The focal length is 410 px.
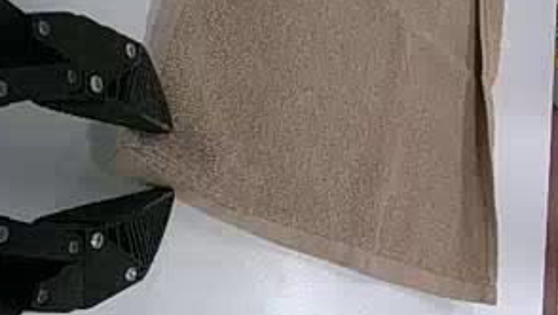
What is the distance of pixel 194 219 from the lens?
0.722 ft

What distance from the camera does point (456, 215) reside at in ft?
1.164

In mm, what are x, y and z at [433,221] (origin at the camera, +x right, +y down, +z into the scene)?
(130, 53, 335)

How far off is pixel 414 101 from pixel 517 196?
0.201m

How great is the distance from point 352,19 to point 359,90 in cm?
5.0

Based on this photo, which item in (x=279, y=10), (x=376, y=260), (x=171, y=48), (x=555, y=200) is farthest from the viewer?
(x=555, y=200)

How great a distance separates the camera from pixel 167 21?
0.691ft

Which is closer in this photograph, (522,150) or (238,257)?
(238,257)

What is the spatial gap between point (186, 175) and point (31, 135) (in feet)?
0.224

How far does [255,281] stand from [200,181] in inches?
2.72

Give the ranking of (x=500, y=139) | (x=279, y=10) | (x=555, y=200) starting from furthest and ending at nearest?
1. (x=555, y=200)
2. (x=500, y=139)
3. (x=279, y=10)

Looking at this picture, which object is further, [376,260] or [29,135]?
[376,260]

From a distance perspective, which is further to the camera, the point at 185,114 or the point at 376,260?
the point at 376,260

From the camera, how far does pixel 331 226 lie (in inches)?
10.54

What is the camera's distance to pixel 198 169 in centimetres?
21.7

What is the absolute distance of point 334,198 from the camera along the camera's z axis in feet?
0.886

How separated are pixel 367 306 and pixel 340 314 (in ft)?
0.086

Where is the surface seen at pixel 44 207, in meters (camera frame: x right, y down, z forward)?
(-0.099, 0.021, 0.182)

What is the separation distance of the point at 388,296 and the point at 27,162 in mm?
247

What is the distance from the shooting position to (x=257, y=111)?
238mm

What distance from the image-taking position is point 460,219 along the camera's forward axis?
1.176ft

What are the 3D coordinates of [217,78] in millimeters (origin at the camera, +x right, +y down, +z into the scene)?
(-32, -42, 224)

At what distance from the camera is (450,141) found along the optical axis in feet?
1.165
